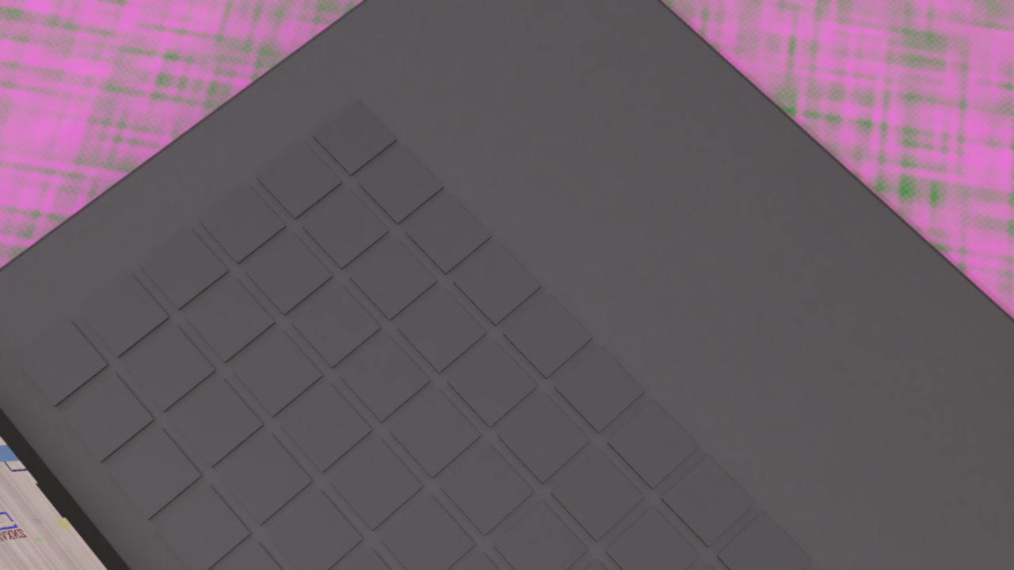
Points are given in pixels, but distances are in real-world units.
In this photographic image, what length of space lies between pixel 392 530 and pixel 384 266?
68 mm

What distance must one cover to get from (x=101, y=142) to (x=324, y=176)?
0.067 metres

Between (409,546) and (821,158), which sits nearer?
(409,546)

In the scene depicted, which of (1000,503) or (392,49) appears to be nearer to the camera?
(1000,503)

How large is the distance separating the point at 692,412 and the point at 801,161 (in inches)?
3.07

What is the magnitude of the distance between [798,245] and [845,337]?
2.8 centimetres

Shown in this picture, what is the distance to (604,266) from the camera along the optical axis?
347 millimetres

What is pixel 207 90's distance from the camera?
0.377 m

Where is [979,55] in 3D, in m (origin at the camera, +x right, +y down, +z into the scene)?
(0.137, -0.067, 0.387)

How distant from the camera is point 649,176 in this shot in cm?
35.7

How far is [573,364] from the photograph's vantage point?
337 mm

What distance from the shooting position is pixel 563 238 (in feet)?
1.147

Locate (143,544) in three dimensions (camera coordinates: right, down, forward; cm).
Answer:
(-8.7, 6.2, 31.8)

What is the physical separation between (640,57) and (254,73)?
0.358 ft

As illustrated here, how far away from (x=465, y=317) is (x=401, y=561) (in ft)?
0.208

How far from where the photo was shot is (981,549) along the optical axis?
0.322 m

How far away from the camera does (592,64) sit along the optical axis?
369 millimetres

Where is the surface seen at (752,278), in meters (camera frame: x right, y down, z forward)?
(0.064, -0.002, 0.347)

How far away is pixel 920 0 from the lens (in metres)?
0.393

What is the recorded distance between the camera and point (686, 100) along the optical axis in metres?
0.366
